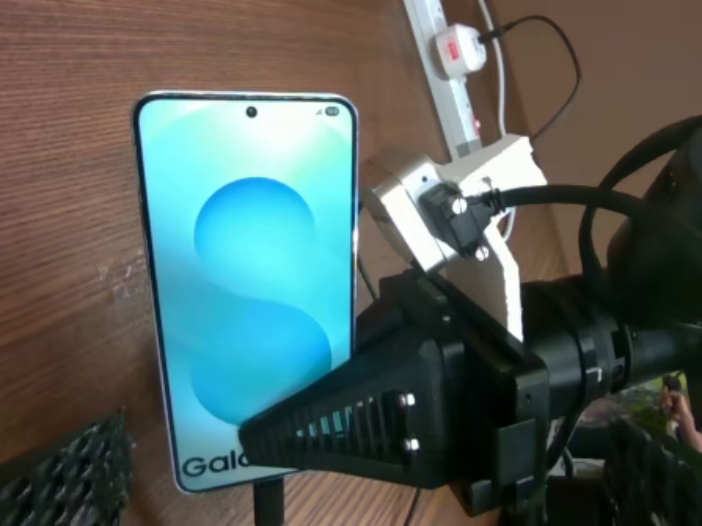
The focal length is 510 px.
| line length the surface at (55, 369) to the surface at (691, 272) (centimeters) | 23.1 |
| camera range to the surface at (691, 272) (centimeters) | 16.6 |
| dist the surface at (451, 252) to the surface at (514, 445) (centimeters) | 7.0 |
| distance to the surface at (5, 74) minus distance to the surface at (514, 445) (centimeters) | 3.1 |
| the surface at (55, 369) vs the surface at (321, 493) nearer | surface at (55, 369) |
| the surface at (451, 252) camera distance (centimeters) | 17.3 |
| viewer distance to the surface at (680, 350) (centimeters) | 21.0 |
